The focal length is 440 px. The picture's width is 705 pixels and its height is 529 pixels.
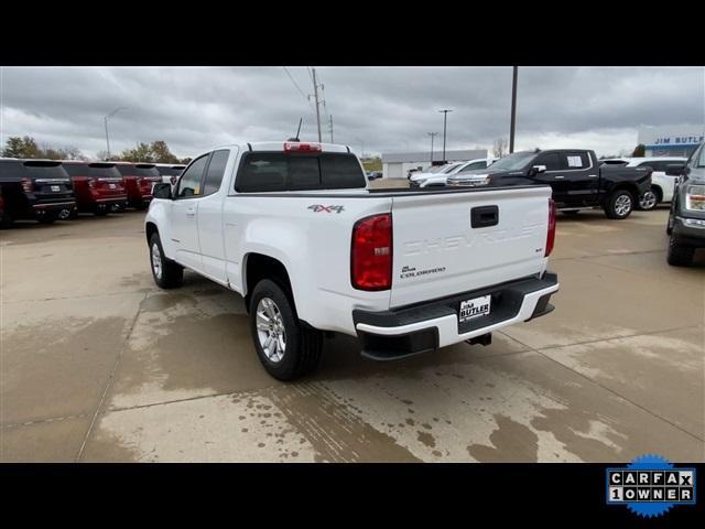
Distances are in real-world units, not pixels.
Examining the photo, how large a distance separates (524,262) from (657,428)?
4.34 ft

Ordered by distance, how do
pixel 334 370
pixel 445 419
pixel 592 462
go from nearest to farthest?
pixel 592 462 → pixel 445 419 → pixel 334 370

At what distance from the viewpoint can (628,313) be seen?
4.93 m

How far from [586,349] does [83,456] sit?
398 centimetres

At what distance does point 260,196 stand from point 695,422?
134 inches

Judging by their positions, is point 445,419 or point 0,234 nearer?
point 445,419

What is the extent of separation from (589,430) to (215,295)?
4.63 meters

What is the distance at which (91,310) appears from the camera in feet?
17.7

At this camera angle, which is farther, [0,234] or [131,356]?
[0,234]

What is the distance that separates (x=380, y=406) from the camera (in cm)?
313

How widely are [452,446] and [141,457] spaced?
6.03 feet

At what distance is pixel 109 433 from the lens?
2826 mm

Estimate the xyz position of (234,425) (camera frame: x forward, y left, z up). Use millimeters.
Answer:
(2879, 774, -1055)

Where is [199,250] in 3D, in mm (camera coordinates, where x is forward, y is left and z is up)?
(4688, 1623, 147)

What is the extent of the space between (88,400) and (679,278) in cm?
737

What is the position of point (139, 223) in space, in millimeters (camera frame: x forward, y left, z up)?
(15000, 7257, 1406)

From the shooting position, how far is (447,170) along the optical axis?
915 inches

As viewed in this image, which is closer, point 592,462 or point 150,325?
point 592,462

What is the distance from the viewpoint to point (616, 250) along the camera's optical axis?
8336 mm

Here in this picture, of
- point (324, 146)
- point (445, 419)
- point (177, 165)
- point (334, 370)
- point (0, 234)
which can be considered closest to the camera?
point (445, 419)

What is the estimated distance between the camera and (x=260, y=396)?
325cm

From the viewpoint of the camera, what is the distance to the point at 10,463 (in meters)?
2.55

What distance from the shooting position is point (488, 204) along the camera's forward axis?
288cm
